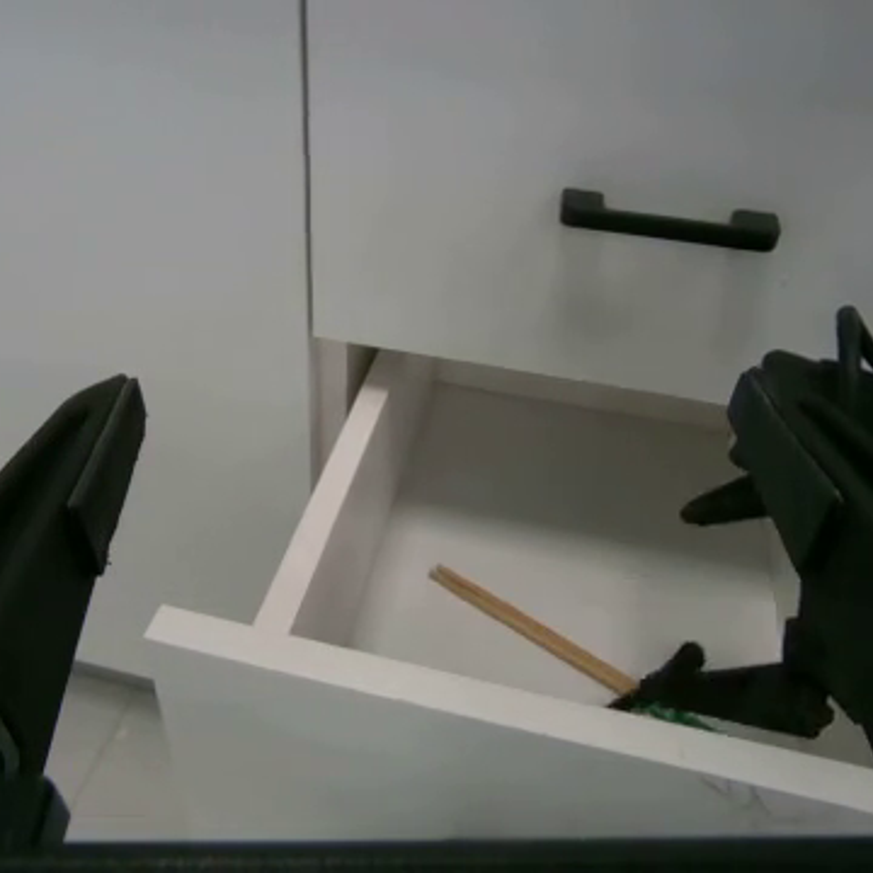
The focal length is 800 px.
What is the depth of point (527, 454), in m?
0.653
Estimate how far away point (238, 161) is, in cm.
42.5
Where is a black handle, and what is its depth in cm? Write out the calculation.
Location: (752, 231)
Edge pixels: (560, 207), (779, 234)
Span in pixels = sqrt((779 - 560)**2 + (234 - 207)**2) = 221 px
Actual span ~ 10.2 cm
Distance from the camera = focal length * actual span / span in pixels = 800 * 10.2 / 221 = 36.9 cm
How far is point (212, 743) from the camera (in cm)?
36.5
